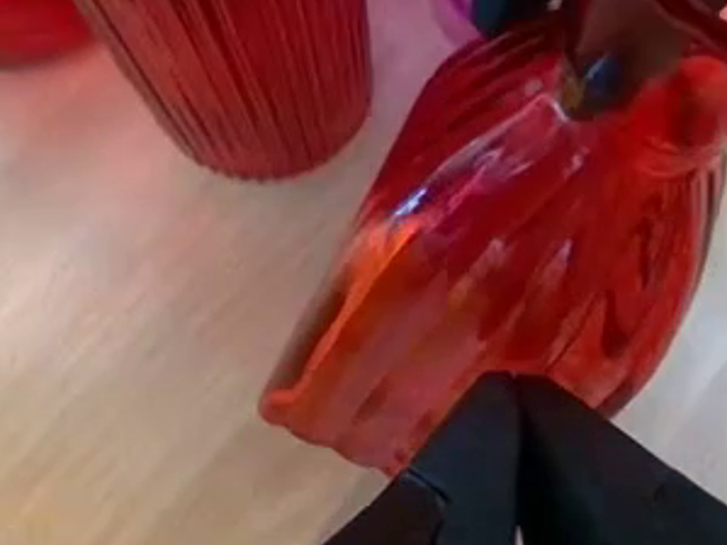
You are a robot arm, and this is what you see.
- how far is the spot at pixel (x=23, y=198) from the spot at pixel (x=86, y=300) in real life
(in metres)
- About 0.029m
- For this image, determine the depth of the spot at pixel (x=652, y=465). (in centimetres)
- About 7.3cm
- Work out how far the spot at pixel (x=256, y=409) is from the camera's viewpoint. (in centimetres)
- About 17.2cm
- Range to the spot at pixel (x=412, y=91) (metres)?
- About 0.187m
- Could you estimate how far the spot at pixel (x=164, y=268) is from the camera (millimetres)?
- About 181mm
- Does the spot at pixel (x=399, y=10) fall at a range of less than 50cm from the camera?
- Yes
